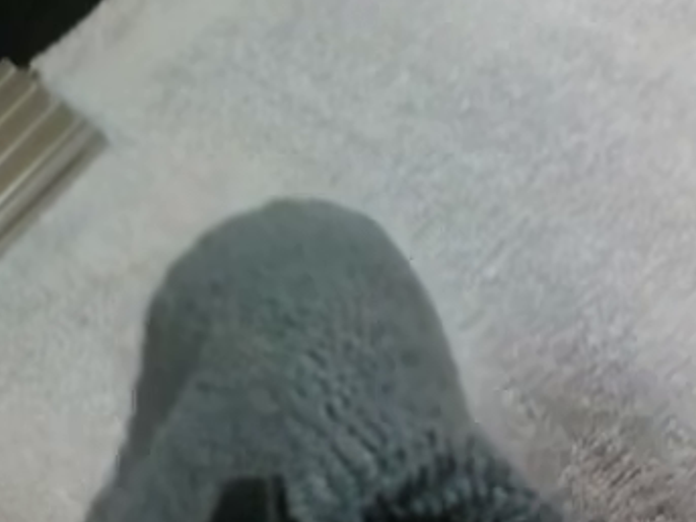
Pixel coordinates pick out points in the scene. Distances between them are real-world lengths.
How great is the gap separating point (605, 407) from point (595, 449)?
0.016 metres

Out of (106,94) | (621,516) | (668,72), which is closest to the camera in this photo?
(621,516)

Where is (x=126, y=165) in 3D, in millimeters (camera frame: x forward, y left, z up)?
(578, 104, 45)

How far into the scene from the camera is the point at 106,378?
518 millimetres

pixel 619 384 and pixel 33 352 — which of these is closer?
pixel 619 384

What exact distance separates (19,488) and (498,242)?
22.1 cm

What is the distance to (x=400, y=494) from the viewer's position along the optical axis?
104mm

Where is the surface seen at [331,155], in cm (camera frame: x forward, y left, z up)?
(53.9, 0.7, 4.6)

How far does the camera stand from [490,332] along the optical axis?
0.467 meters

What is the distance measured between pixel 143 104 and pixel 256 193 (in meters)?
0.092

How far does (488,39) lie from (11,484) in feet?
0.912

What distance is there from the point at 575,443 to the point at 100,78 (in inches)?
12.58

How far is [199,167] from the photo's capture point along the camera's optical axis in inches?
22.15

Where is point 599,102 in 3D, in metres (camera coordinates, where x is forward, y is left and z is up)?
(0.504, -0.100, 0.063)

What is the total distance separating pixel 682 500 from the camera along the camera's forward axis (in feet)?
1.344

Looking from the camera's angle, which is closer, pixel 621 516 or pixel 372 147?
pixel 621 516

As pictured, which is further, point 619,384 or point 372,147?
point 372,147

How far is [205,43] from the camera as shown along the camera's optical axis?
604mm

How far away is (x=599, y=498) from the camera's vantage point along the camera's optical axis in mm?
419

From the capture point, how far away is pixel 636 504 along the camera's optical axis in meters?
0.414

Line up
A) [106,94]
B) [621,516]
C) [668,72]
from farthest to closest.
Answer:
1. [106,94]
2. [668,72]
3. [621,516]

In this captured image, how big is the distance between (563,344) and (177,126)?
0.731 feet

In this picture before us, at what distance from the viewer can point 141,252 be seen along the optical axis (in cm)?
54.8
